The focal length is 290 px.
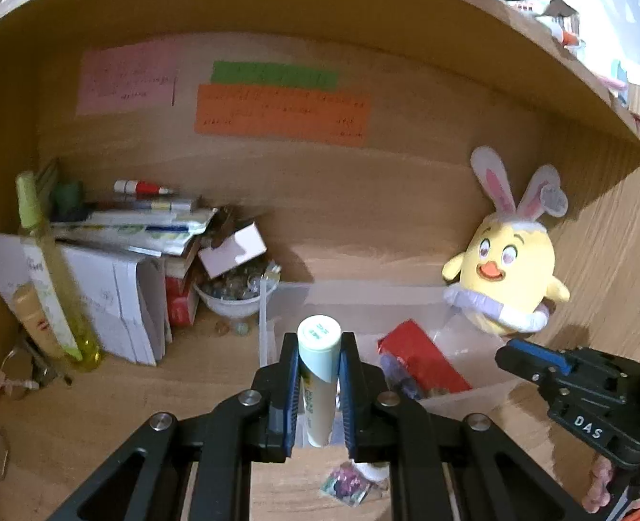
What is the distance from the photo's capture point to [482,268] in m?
0.369

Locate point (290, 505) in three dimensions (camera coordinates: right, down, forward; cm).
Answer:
(-2.4, 19.8, 17.6)

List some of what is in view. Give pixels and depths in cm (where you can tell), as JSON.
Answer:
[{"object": "small printed packet", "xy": [345, 482], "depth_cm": 18.5}, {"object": "box", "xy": [368, 298], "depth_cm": 33.5}, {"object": "pale green-white tube", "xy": [318, 380], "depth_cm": 11.4}, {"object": "yellow-green bottle", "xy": [49, 274]}]

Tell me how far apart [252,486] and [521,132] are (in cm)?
57.4

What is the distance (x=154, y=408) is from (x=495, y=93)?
1.909 ft

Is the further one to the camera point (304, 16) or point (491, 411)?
point (491, 411)

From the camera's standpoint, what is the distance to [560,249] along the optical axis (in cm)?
34.5

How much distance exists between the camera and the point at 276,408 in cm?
7.1

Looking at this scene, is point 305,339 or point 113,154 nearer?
point 305,339

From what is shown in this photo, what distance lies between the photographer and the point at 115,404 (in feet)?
0.707

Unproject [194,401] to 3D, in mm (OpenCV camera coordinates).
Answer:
(-124, 138, 247)

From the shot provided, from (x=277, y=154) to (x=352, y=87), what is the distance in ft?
0.410

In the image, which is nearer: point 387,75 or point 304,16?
point 304,16

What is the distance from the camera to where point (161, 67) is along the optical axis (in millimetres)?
252

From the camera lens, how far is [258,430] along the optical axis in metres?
0.066

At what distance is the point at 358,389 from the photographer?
7.9 centimetres

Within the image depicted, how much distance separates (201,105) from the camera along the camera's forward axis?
29.0 cm

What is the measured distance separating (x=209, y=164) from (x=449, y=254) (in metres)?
0.393
